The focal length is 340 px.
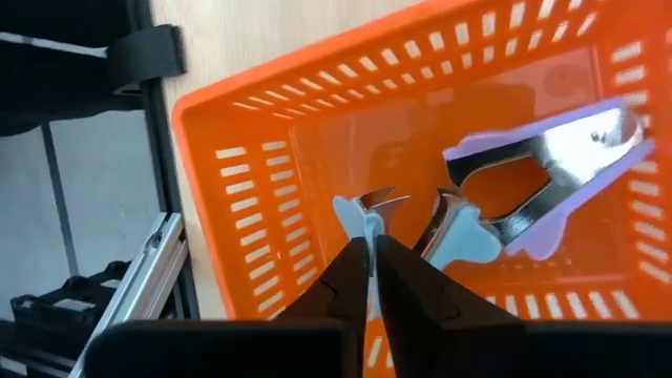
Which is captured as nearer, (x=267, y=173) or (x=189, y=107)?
(x=189, y=107)

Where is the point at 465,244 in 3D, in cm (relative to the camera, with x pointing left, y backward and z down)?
(-4.4, -11.7, 1.9)

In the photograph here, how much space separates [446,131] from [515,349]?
0.113m

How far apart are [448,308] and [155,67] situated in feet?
0.626

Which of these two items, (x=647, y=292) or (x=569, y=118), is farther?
(x=647, y=292)

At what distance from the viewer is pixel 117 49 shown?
0.623 feet

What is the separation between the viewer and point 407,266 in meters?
0.082

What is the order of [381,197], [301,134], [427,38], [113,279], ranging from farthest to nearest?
[113,279]
[301,134]
[381,197]
[427,38]

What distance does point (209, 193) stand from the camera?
0.400ft

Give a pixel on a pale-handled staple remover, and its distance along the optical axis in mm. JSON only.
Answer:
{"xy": [361, 214], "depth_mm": 119}

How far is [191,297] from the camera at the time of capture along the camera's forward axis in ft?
0.702

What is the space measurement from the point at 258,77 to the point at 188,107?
0.029 meters

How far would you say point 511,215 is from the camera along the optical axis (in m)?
0.112

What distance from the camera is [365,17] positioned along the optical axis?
0.142 metres

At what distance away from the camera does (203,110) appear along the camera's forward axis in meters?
0.117

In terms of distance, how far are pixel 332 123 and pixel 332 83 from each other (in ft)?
0.141

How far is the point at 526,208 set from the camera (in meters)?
0.109

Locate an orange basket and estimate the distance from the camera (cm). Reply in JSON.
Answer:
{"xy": [242, 137], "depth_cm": 13.8}

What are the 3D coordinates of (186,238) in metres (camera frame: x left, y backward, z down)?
(0.094, -0.209, 0.030)
